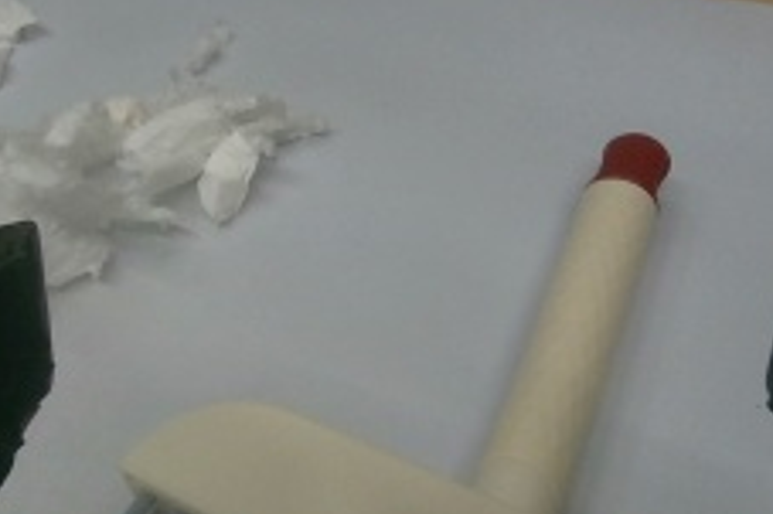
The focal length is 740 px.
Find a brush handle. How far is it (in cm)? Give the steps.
Location: (536, 440)
Edges: (542, 310), (617, 335)
Span in pixels = √((617 - 542)² + (335 - 310)²) = 79 px
Actual span ≈ 2.0 cm
Distance from the camera = focal length · actual span / span in pixels = 740 · 2.0 / 79 = 18.7 cm
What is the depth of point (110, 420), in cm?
20.1
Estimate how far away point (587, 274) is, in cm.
20.7
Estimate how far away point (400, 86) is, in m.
0.32
